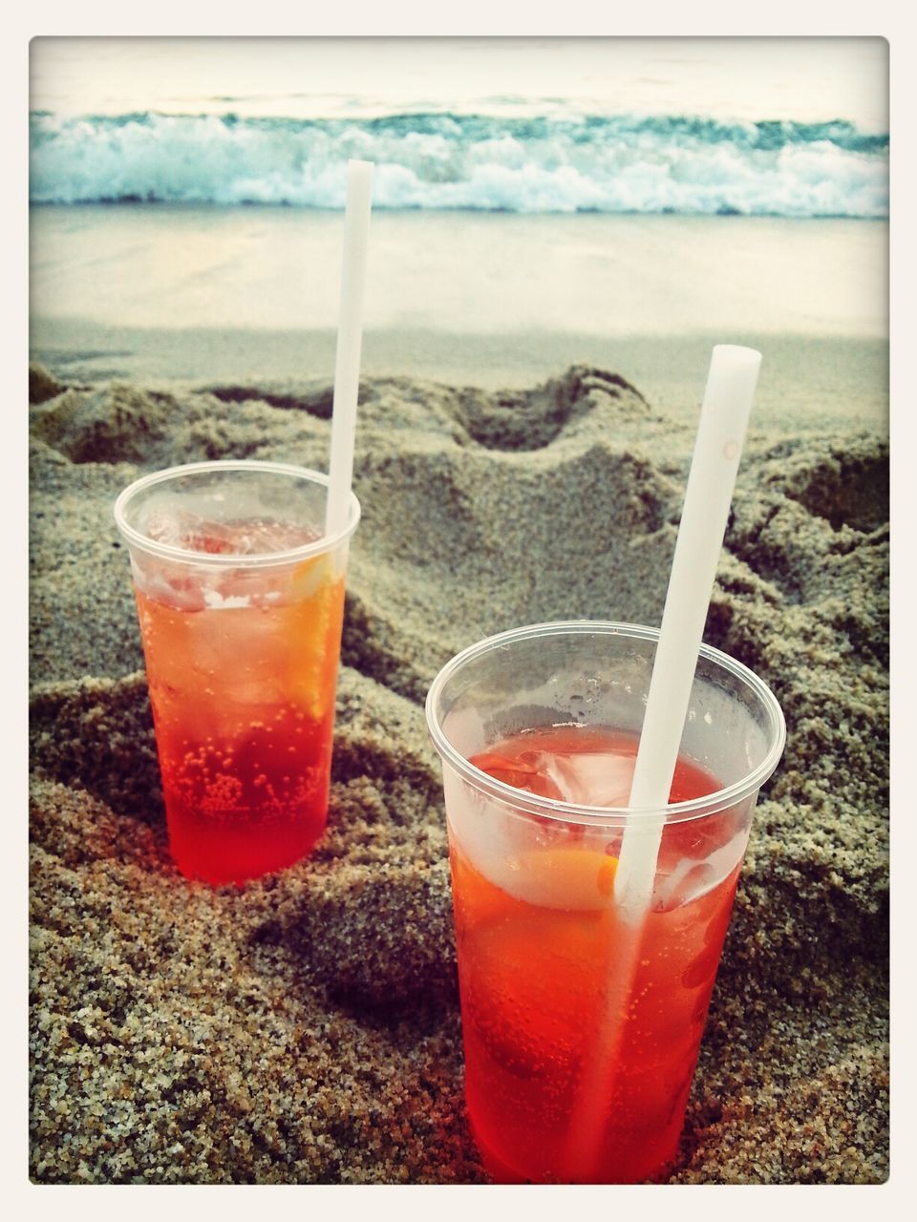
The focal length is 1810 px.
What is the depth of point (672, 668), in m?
0.42
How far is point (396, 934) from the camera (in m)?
0.54
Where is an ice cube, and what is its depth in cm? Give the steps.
Position in the image: (589, 776)
Edge pixels: (538, 765), (629, 785)
Size in the image = sqrt((629 - 538)**2 + (785 - 765)**2) = 93 px
Real size ~ 2.4 cm
Distance from the camera = focal length * real size / size in the image = 1810 * 2.4 / 93 = 46.7 cm
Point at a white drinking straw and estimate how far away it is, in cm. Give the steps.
Position in the image: (665, 718)
Edge pixels: (580, 1176), (733, 345)
Size in the image = sqrt((733 - 580)**2 + (1176 - 345)**2) = 845 px
Real size ~ 19.5 cm
Distance from the camera = focal length * real size / size in the image = 1810 * 19.5 / 845 = 41.8 cm
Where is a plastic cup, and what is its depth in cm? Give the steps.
Position in the image: (568, 890)
Edge pixels: (573, 1178), (598, 626)
Size in the image = sqrt((598 - 573)**2 + (1178 - 626)**2) = 553 px
Real size ~ 14.1 cm
Distance from the camera = focal length * real size / size in the image = 1810 * 14.1 / 553 = 46.2 cm
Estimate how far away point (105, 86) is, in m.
0.61
